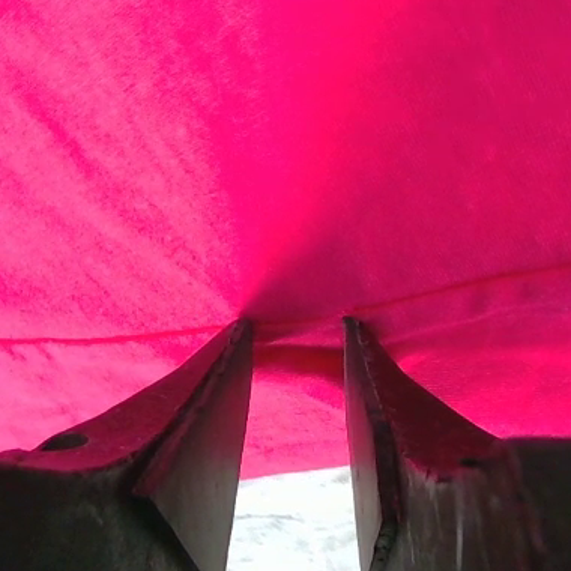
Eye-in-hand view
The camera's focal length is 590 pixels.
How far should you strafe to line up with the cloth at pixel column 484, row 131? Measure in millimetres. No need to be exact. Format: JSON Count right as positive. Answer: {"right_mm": 38}
